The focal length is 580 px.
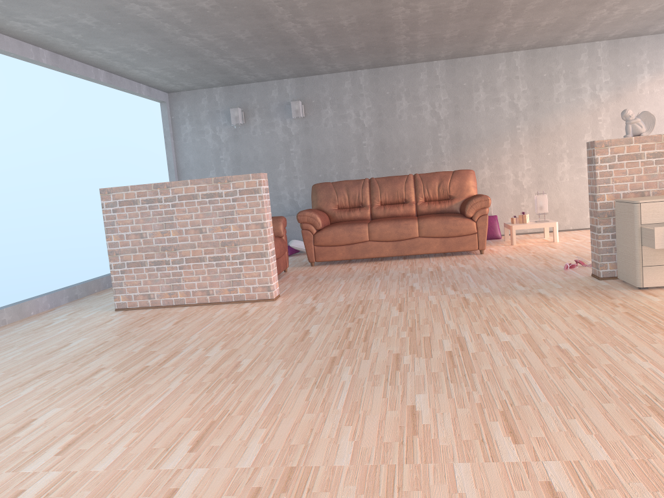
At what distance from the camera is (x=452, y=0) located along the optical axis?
17.1ft

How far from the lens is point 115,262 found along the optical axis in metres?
4.92

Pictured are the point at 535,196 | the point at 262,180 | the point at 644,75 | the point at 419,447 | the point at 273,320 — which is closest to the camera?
the point at 419,447

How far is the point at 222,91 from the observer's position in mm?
8308

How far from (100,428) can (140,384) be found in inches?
20.6

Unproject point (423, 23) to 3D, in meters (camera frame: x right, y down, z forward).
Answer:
(0.93, -2.31, 5.89)

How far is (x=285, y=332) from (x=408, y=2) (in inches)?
129

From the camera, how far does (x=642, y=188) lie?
4.28 meters

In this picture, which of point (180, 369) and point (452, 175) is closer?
point (180, 369)

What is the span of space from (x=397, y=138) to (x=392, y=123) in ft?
0.72

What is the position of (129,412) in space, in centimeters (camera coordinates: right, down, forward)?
(-88, 71, 251)

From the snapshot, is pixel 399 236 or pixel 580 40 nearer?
pixel 399 236

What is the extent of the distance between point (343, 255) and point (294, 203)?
6.71 feet

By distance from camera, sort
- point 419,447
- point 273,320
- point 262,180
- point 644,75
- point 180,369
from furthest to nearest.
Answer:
point 644,75 → point 262,180 → point 273,320 → point 180,369 → point 419,447

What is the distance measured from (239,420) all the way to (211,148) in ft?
21.8

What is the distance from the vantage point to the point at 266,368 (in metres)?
2.95

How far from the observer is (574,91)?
7673 millimetres

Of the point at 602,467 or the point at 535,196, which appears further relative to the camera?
the point at 535,196

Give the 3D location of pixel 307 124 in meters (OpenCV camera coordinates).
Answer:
(-0.36, -1.77, 8.20)

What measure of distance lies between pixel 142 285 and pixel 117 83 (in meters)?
3.24

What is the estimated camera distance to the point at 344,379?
8.76 ft

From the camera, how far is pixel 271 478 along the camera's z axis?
1.81 metres

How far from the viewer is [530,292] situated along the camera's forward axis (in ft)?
13.8
